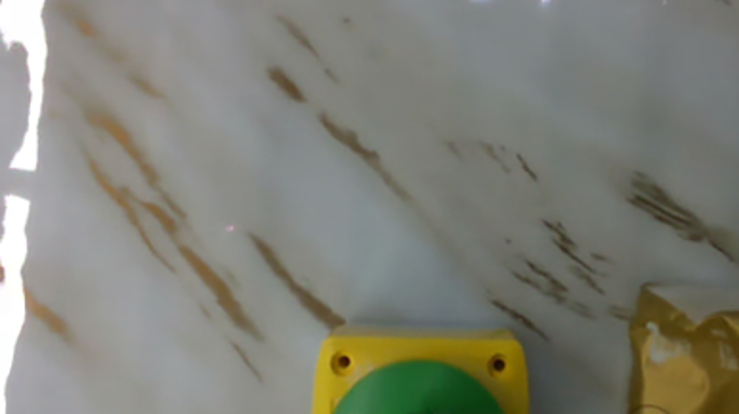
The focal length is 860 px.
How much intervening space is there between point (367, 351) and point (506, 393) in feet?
0.161

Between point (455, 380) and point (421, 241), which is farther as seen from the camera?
point (421, 241)

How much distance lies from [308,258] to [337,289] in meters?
0.018

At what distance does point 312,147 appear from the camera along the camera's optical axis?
366 millimetres

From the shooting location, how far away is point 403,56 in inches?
14.36

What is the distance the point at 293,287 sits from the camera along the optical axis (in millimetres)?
364

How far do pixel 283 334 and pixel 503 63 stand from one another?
0.480ft

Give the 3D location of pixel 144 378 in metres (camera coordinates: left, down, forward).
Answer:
(0.092, 0.071, 0.368)

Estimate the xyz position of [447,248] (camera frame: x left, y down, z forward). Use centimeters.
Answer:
(-3.3, 1.8, 35.9)

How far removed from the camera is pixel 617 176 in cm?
35.4

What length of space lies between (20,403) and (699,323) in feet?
0.895

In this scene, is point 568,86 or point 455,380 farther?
point 568,86

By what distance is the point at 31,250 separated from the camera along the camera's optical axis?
37.4 centimetres

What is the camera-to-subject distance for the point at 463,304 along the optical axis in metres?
0.358

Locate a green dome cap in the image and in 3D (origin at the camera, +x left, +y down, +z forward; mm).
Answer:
(377,399), at (-2, 54, 244)

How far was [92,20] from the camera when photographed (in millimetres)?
377

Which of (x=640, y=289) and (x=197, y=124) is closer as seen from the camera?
(x=640, y=289)

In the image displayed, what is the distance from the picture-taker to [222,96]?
370 millimetres
